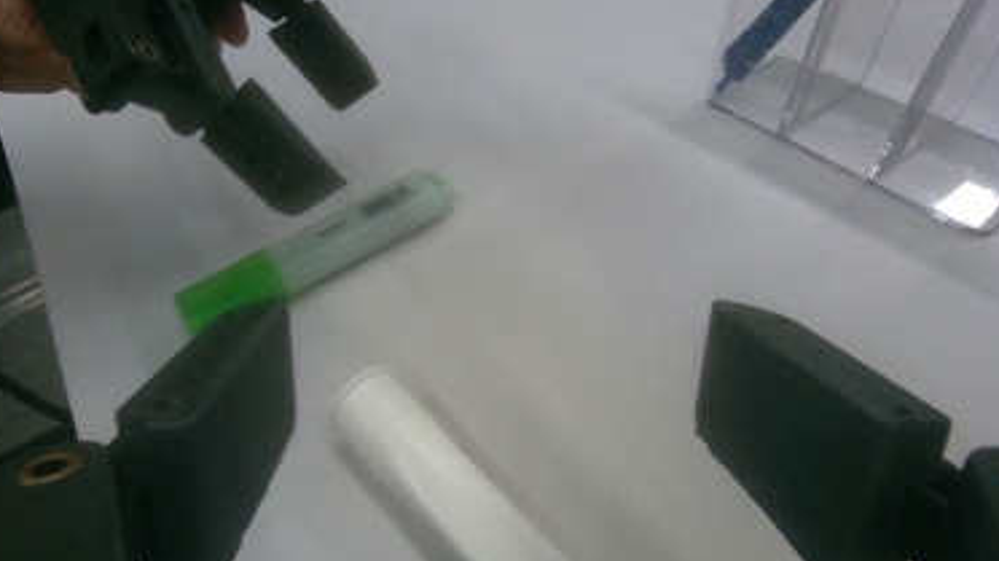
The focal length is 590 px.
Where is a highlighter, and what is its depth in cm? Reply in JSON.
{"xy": [406, 205], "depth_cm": 24.2}
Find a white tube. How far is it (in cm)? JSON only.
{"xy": [390, 430], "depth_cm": 16.7}
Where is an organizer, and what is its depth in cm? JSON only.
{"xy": [863, 68], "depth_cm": 21.2}
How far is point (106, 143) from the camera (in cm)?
32.8
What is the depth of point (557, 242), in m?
0.237
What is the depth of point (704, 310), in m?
0.207
